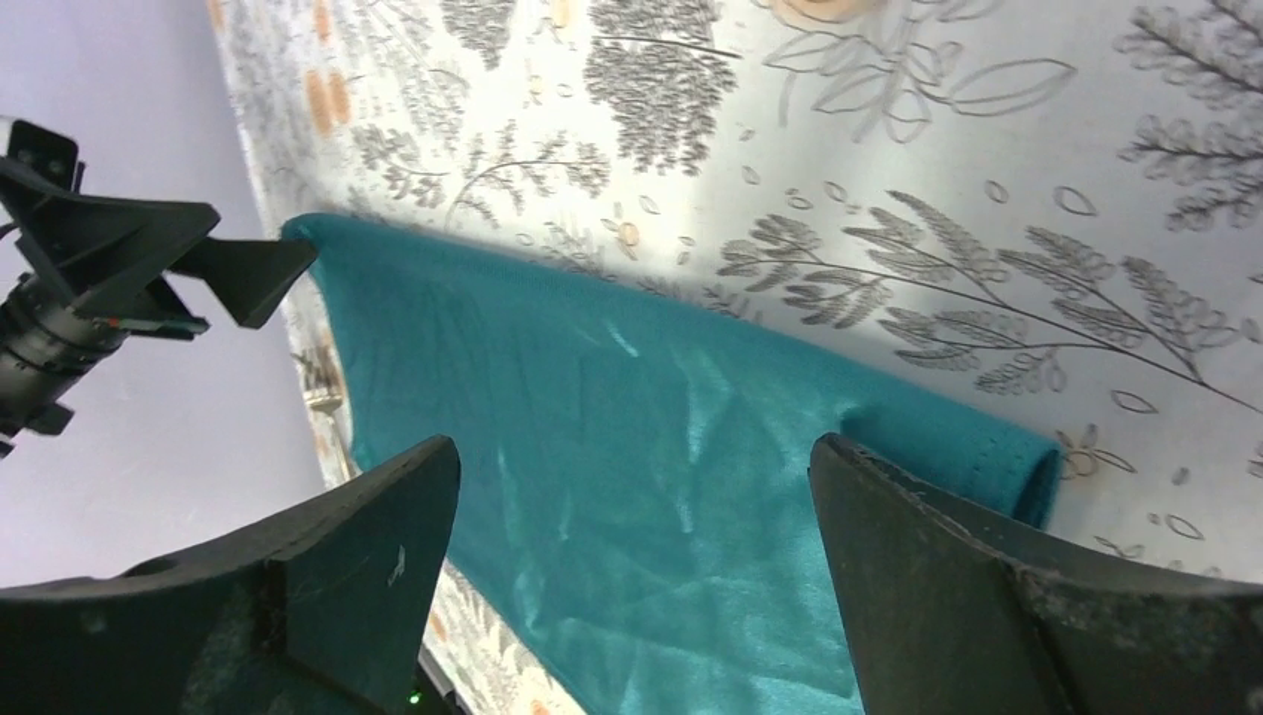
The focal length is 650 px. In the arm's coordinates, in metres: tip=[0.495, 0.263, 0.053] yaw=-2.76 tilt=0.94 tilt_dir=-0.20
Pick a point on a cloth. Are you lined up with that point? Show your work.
Cloth: pixel (633, 410)
Going straight down, the gripper lands at: (757, 388)
Gap right in the image ≈ -0.055 m
Gap up in the image ≈ -0.029 m
Image right, in the arm's axes = (cos(yaw), sin(yaw)) = (cos(-2.76), sin(-2.76)) = (-0.928, -0.372)
Image up, in the arm's axes = (-sin(yaw), cos(yaw)) = (0.372, -0.928)
Move = gap right × image right + gap up × image up = -0.055 × (-0.928, -0.372) + (-0.029) × (0.372, -0.928) = (0.040, 0.047) m
Goal = tip + move = (0.495, 0.263) + (0.040, 0.047) = (0.535, 0.310) m
Distance to move = √(0.040² + 0.047²) = 0.062 m
Lined up (within 0.02 m)? 0.062 ≥ 0.02, so no
